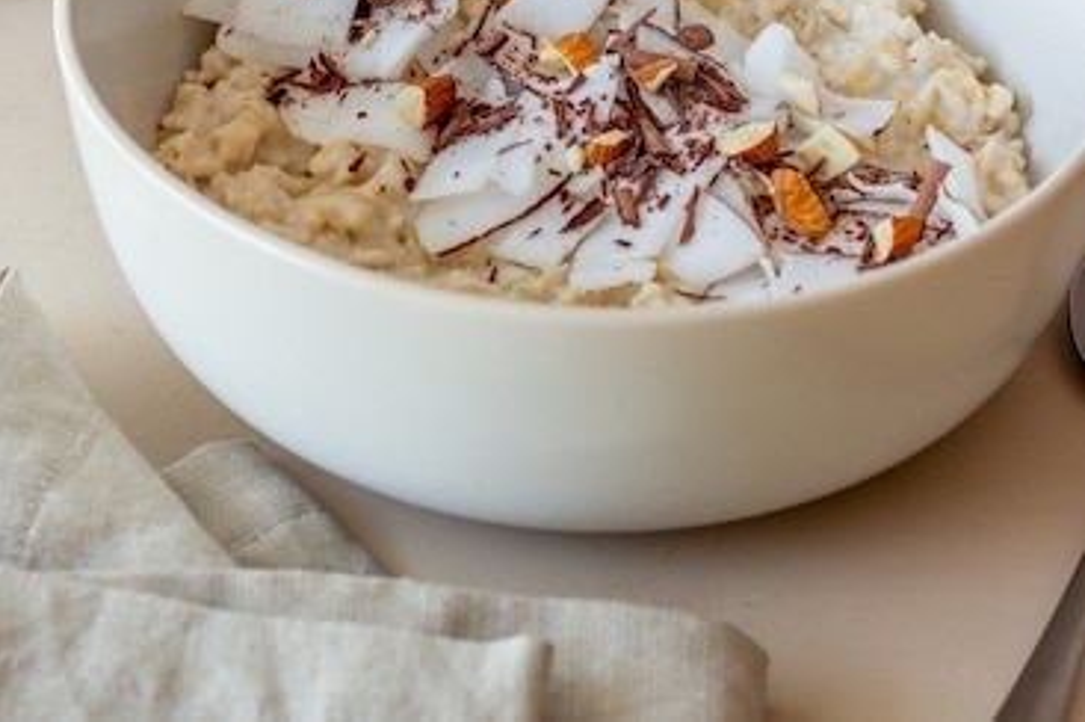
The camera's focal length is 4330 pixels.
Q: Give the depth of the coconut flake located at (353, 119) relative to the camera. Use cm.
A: 63.6
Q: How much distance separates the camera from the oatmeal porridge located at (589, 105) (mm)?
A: 633
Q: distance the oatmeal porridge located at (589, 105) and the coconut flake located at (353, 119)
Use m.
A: 0.035
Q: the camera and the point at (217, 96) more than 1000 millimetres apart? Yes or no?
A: No
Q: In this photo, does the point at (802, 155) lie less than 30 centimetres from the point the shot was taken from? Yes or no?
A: No
